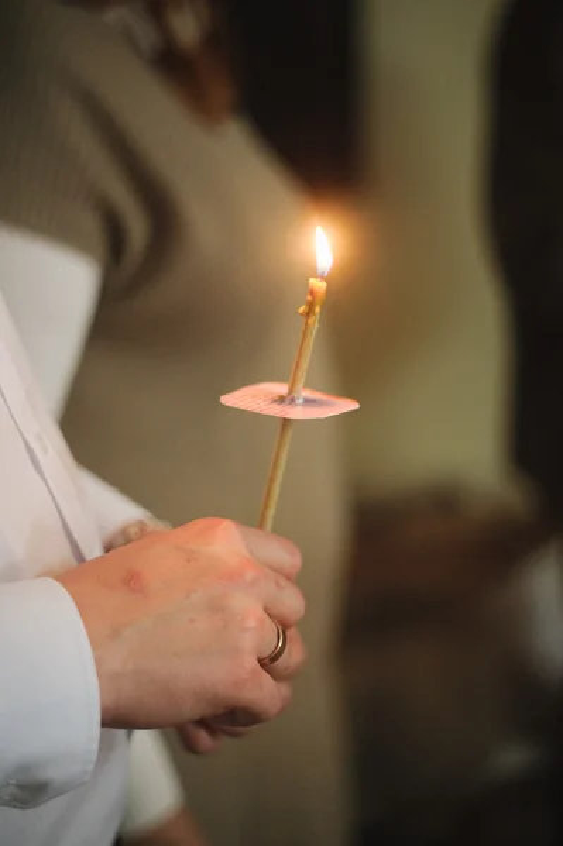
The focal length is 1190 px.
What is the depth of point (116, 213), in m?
0.666
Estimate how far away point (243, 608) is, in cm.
51.7
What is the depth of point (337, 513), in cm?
79.3
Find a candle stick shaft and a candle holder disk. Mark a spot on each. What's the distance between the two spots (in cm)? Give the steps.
Candle stick shaft: at (292, 392), depth: about 53.9 cm
Candle holder disk: at (288, 403), depth: about 53.7 cm
Offset in the image plane: about 0.5 cm
Depth offset = 53.9 - 53.7 = 0.2 cm
Straight-line distance = sqrt(offset in the image plane^2 + depth offset^2) = sqrt(0.5^2 + 0.2^2) = 0.5 cm
